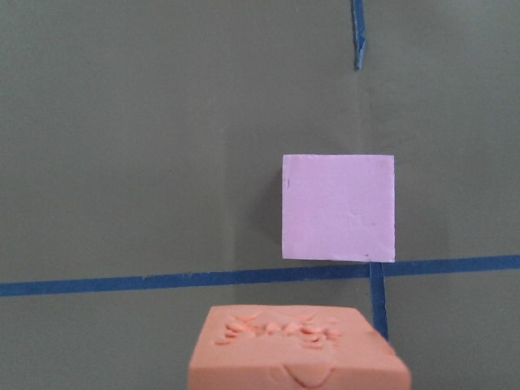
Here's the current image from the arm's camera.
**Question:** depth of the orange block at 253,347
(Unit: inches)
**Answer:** About 4.8 in.

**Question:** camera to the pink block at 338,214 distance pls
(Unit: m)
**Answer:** Depth: 0.210 m.

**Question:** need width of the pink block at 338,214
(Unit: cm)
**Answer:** Looks like 6.1 cm.

